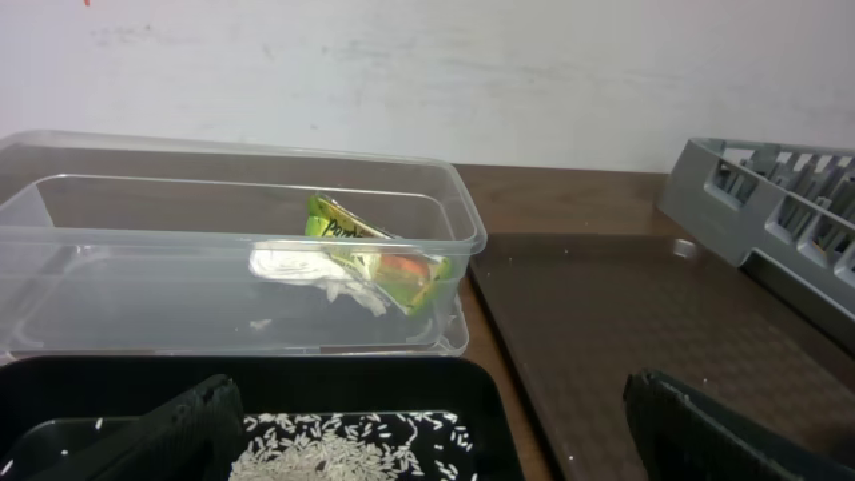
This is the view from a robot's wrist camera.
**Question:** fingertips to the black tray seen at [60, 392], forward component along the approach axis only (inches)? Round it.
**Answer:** 4

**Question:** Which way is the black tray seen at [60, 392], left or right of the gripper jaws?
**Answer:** left

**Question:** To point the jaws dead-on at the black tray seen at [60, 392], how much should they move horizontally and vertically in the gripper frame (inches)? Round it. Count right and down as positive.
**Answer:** -8, 4

